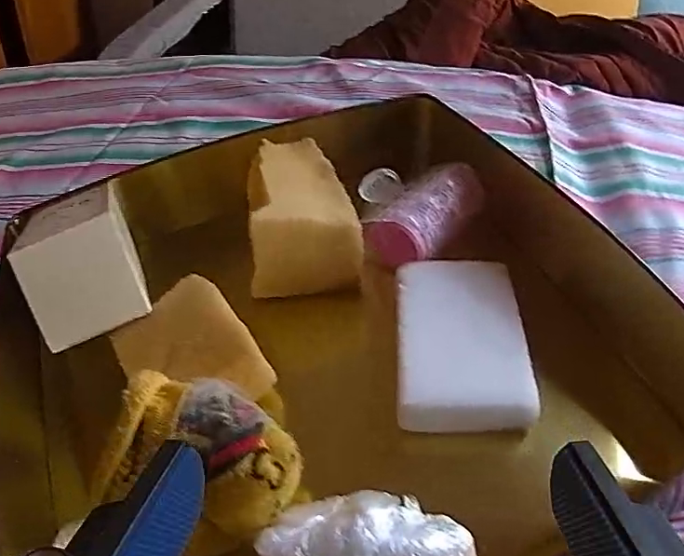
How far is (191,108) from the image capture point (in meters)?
0.480

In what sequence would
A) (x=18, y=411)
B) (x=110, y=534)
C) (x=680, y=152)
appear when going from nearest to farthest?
(x=110, y=534)
(x=18, y=411)
(x=680, y=152)

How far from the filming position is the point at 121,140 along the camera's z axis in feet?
1.480

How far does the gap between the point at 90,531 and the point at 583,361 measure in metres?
0.234

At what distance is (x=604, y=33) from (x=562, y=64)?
0.304 feet

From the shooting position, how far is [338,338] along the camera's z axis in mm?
277

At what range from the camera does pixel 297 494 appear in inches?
8.49

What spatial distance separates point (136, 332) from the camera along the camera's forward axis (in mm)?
241

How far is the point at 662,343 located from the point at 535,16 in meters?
0.531

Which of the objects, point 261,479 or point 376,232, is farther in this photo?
point 376,232

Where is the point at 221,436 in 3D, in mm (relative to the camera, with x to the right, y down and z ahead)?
(-38, 49, 171)

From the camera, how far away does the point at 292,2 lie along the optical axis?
0.977 metres

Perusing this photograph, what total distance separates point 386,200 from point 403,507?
0.191 metres

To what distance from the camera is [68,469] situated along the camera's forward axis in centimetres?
22.7

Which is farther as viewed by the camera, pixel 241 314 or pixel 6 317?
pixel 241 314

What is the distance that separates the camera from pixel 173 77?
1.769ft

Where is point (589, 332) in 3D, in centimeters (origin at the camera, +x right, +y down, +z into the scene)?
(12.3, 2.7, 26.7)

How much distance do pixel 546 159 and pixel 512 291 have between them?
0.166 metres

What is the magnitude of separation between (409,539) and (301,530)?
0.113 feet

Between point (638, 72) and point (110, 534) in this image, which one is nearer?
point (110, 534)

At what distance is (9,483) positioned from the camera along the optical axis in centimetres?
17.8

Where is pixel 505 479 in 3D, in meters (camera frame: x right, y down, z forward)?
(0.066, 0.082, 0.216)

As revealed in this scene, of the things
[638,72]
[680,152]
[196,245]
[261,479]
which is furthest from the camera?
[638,72]
